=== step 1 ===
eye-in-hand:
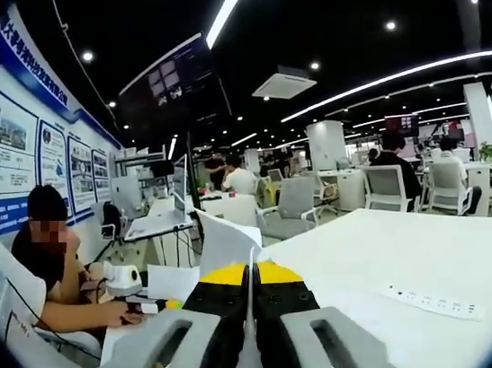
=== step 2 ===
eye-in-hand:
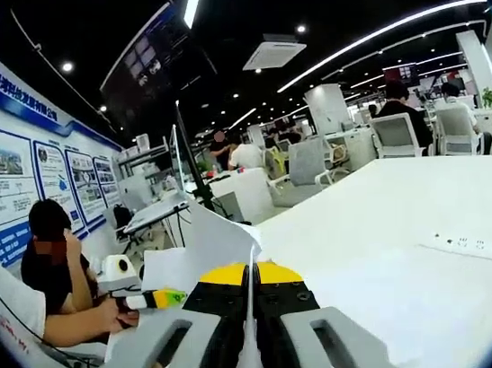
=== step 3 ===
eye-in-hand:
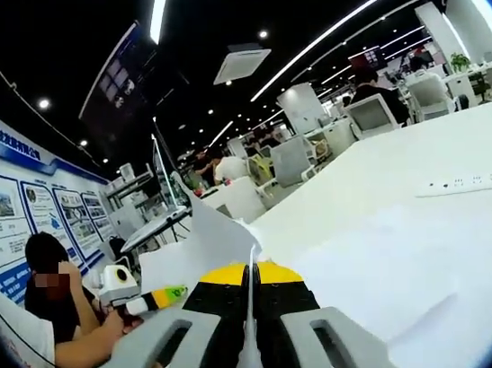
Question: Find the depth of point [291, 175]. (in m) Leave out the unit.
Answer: 2.02

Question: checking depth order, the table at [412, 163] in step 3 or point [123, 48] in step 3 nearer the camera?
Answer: table at [412, 163] in step 3

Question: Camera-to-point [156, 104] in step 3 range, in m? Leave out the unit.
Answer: 0.60

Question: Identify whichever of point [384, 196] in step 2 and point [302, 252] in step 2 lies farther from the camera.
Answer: point [384, 196] in step 2

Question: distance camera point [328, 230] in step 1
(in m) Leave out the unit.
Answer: 0.75

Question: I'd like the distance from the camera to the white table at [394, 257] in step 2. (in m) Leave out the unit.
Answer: 0.23

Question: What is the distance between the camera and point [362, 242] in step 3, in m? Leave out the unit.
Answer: 0.24

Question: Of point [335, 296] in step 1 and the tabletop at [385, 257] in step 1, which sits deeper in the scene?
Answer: tabletop at [385, 257] in step 1

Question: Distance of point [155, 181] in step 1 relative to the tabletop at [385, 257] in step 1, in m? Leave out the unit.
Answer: 4.93

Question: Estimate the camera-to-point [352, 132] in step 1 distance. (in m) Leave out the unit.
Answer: 5.63

